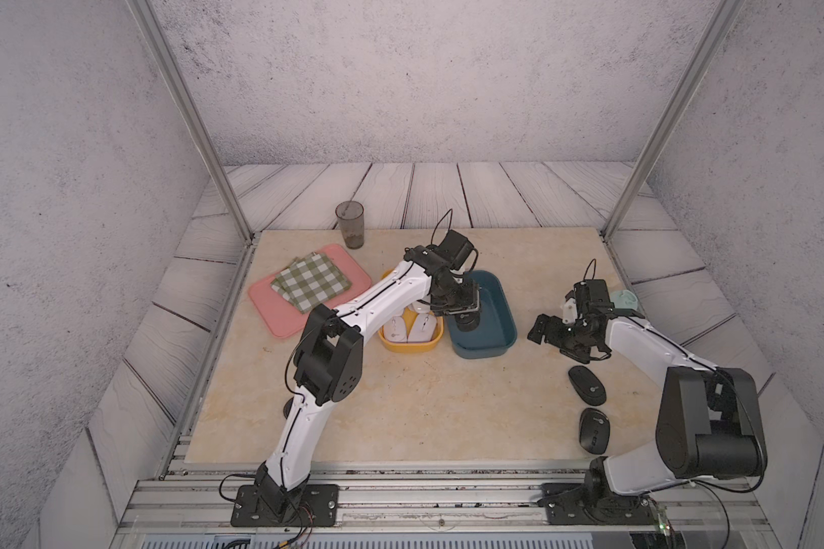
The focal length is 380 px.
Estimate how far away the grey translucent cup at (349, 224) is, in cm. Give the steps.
Edges: (349, 200), (349, 248)
Real span: about 15.0 cm
Span in the image = 248 - 200 = 48 px
Depth = focal length * real span / span in the image = 380 * 15.0 / 48 = 118.8 cm
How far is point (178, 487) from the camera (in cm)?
78.2
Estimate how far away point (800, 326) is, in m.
0.66
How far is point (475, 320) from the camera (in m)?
0.88
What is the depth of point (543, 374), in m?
0.92
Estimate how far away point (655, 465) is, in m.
0.52
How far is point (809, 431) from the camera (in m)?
0.65
